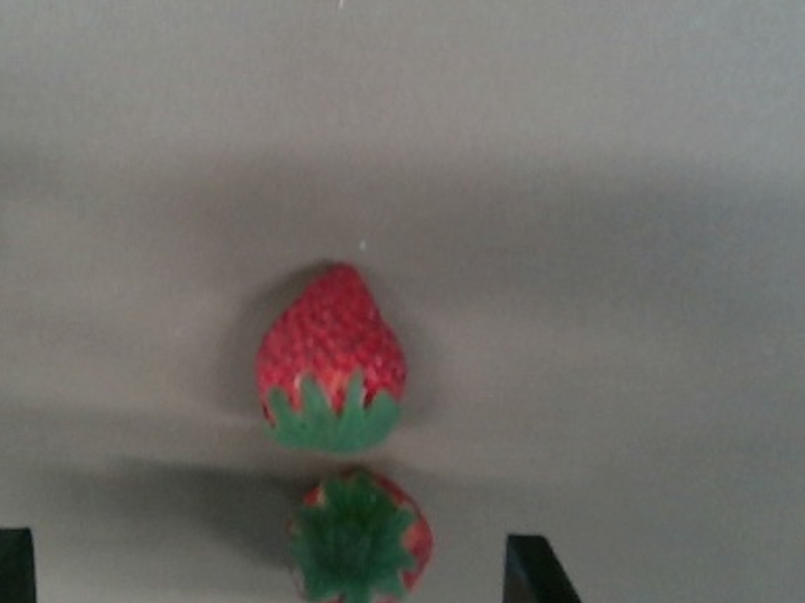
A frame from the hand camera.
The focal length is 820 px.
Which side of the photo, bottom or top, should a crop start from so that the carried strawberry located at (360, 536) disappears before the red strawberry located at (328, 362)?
Bottom.
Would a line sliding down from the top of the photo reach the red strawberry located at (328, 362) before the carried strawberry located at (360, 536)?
Yes.
